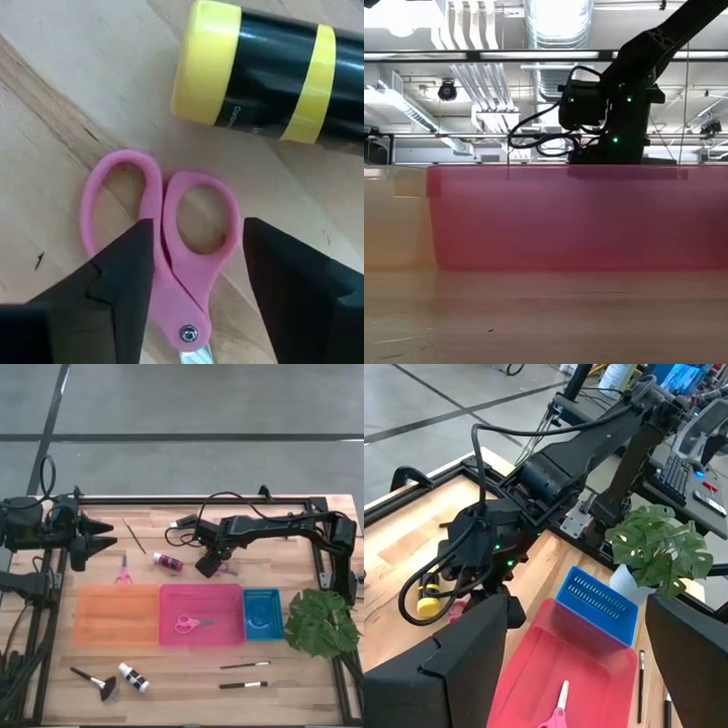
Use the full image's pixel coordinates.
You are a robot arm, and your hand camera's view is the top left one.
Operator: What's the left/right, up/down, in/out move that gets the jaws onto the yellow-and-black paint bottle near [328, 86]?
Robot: right: 0.029 meters, then up: 0.049 meters, then back: 0.009 meters
